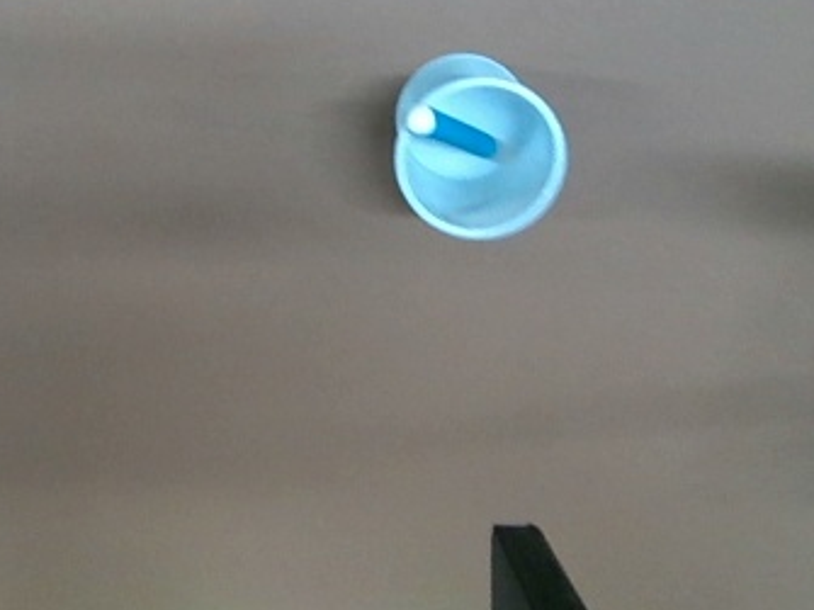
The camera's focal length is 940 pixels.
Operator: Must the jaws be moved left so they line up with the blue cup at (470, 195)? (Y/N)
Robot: N
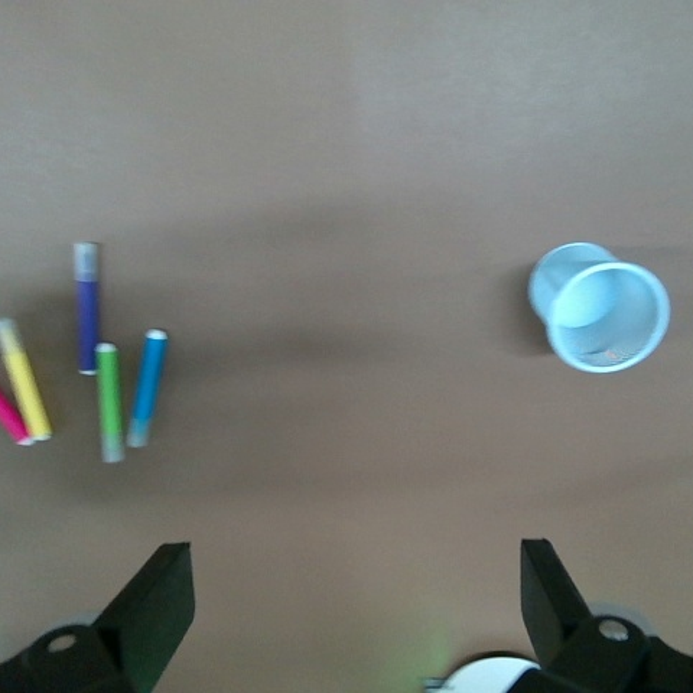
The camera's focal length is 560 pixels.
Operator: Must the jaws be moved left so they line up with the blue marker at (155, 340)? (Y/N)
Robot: Y
